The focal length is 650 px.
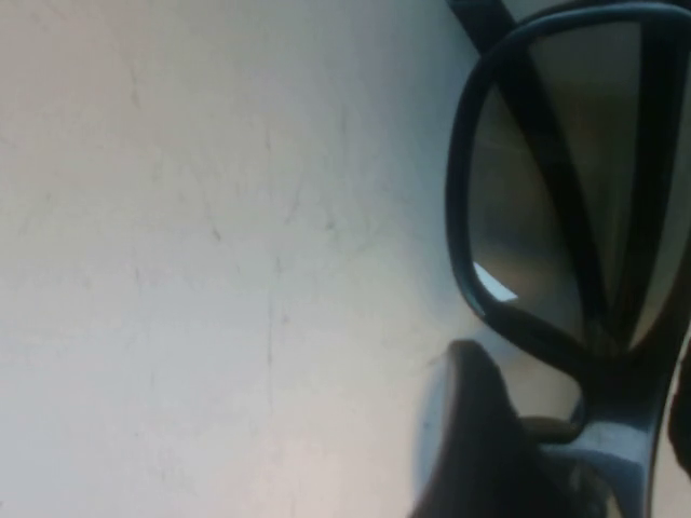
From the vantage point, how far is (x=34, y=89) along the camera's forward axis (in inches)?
5.22

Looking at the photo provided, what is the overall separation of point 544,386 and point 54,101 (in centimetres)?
12.3

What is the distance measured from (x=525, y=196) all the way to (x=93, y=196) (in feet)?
0.299

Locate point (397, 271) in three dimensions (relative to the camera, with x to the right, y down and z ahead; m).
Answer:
(0.012, 0.000, 0.144)

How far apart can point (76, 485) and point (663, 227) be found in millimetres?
147

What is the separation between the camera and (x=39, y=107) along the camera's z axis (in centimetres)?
13.4

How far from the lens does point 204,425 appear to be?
0.511 ft

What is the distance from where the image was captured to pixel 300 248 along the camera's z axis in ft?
0.467

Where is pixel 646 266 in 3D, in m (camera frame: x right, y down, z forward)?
(0.064, -0.001, 0.141)

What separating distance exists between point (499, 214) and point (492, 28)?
0.122ft

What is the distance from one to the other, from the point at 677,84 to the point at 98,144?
0.117 meters

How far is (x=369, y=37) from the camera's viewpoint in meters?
0.129

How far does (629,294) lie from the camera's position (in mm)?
142

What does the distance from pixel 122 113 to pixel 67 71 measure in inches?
0.51

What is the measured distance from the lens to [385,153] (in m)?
0.136

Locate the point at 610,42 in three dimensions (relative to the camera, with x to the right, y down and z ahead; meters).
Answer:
(0.052, -0.045, 0.130)

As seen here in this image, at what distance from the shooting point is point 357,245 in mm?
142

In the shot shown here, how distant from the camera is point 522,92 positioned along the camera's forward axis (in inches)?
5.23
